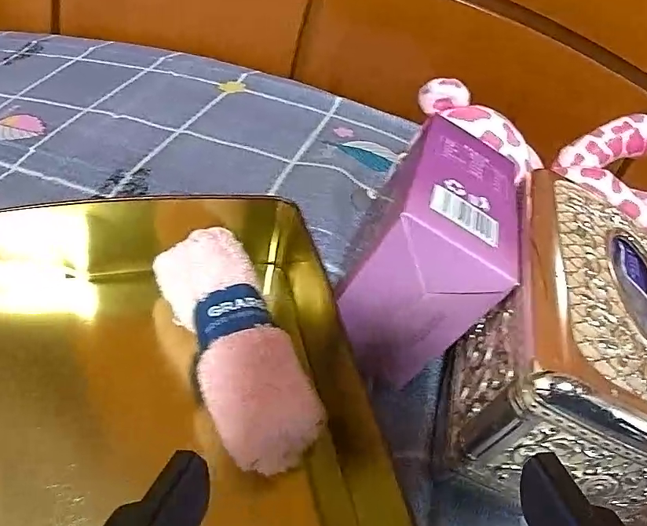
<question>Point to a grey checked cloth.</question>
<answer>(x=54, y=123)</answer>
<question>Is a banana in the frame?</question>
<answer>no</answer>
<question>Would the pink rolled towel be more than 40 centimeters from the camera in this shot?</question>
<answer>no</answer>
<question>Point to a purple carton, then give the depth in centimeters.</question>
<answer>(x=439, y=264), 19.5 centimeters</answer>
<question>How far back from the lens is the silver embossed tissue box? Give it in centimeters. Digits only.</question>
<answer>15.8</answer>
